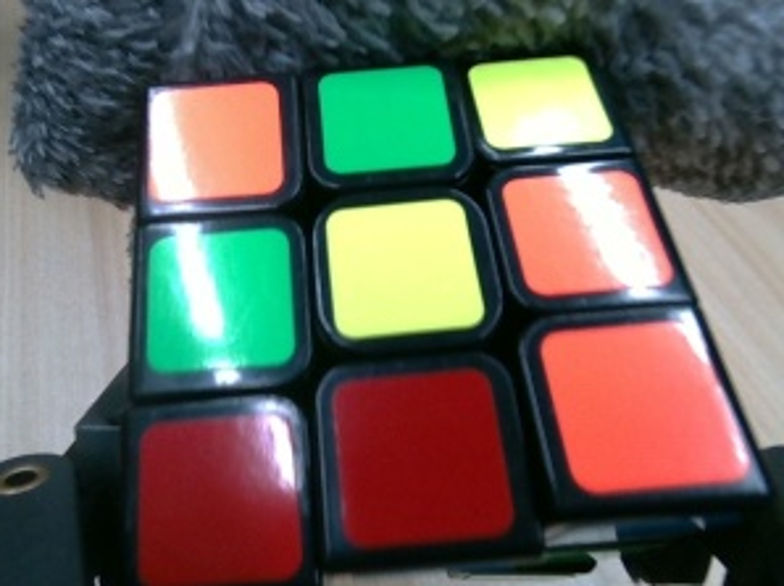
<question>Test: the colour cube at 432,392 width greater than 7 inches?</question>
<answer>Nope</answer>
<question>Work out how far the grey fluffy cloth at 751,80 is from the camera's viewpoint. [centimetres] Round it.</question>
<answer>9 centimetres</answer>
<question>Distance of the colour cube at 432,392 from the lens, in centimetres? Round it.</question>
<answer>7 centimetres</answer>
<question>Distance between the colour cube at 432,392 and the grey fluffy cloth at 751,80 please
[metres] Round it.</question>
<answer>0.07 metres</answer>
